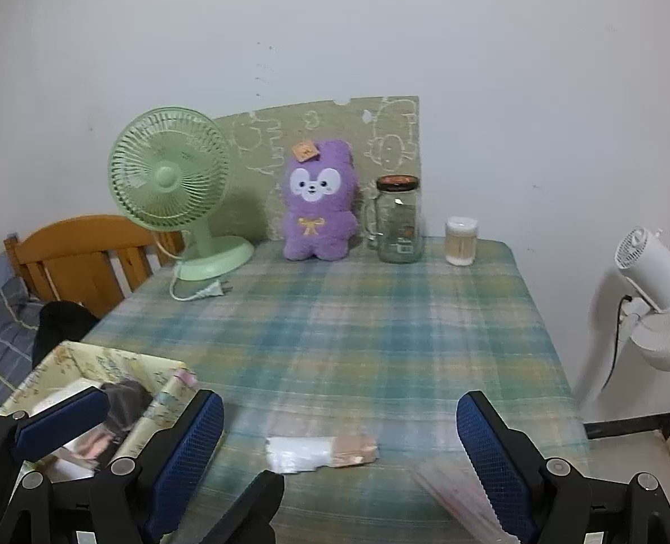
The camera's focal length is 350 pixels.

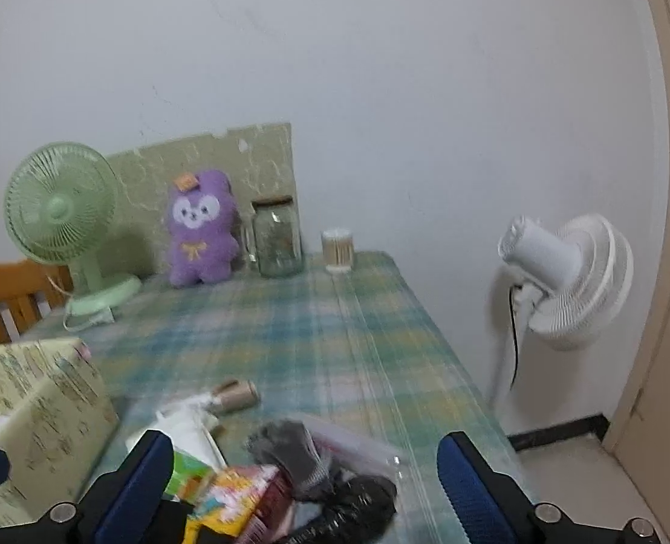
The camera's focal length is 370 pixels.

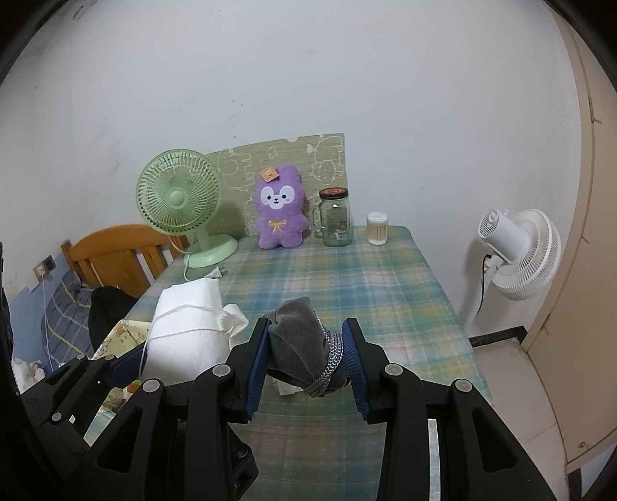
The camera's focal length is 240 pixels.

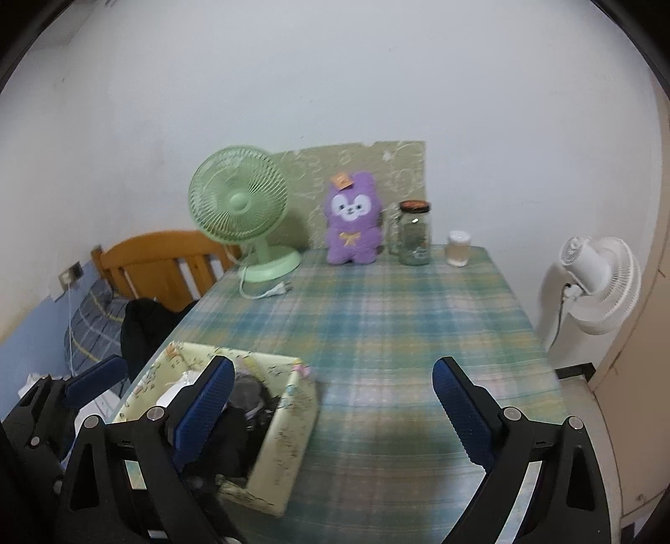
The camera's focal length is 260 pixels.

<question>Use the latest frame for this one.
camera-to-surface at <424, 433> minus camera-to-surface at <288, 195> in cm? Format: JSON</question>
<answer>{"estimate_cm": -41.1}</answer>
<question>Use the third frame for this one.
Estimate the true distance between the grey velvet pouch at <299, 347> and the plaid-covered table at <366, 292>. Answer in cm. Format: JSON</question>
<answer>{"estimate_cm": 35.9}</answer>
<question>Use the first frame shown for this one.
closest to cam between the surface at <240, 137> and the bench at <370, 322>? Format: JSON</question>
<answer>{"estimate": "bench at <370, 322>"}</answer>
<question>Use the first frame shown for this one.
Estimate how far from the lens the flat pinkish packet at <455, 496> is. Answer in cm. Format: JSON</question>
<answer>{"estimate_cm": 22.2}</answer>
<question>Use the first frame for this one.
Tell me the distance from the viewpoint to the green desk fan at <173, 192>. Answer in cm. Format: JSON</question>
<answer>{"estimate_cm": 51.2}</answer>
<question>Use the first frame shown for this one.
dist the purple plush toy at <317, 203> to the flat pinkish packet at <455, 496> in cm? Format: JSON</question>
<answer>{"estimate_cm": 49.3}</answer>
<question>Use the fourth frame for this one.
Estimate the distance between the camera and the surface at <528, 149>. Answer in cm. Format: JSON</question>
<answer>{"estimate_cm": 45.8}</answer>
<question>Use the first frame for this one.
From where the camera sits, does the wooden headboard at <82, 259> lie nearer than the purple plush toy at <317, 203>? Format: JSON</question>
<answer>{"estimate": false}</answer>
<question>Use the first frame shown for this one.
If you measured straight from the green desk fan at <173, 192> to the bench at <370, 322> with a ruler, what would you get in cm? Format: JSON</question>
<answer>{"estimate_cm": 37.1}</answer>
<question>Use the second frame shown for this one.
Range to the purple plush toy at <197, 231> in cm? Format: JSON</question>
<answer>{"estimate_cm": 64.4}</answer>
